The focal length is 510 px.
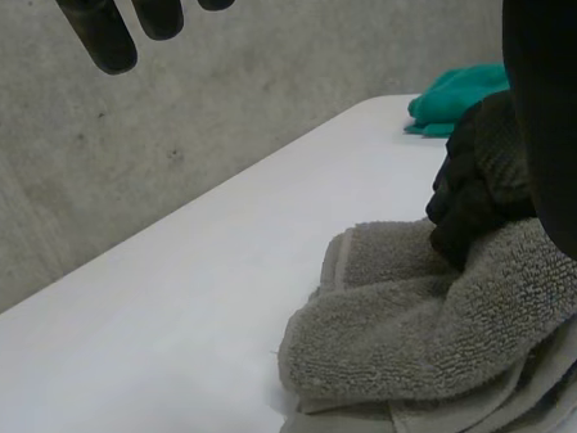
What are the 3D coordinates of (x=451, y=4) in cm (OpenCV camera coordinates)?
(39.1, -50.8, 116.0)

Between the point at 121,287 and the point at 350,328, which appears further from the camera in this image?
the point at 121,287

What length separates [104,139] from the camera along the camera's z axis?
0.675 meters

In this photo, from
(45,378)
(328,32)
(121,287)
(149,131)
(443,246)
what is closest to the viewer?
(443,246)

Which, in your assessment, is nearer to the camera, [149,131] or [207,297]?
[207,297]

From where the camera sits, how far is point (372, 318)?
0.292 m

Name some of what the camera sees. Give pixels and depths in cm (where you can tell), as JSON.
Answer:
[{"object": "towel", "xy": [438, 348], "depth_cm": 25.3}, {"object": "green cloth", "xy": [458, 104]}]

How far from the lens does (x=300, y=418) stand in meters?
0.312

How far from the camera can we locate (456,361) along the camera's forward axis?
0.248 m

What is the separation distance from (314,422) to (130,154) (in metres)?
0.506

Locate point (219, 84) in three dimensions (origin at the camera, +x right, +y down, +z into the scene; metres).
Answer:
(-0.107, -0.206, 0.777)

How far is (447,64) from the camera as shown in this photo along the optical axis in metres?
1.180

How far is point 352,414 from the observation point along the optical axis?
0.290m

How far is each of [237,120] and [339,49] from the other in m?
0.274

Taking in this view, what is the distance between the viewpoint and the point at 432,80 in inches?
45.03

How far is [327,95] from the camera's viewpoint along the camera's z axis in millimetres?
930

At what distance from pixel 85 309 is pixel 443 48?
0.977 metres

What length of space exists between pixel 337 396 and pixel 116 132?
52.2cm
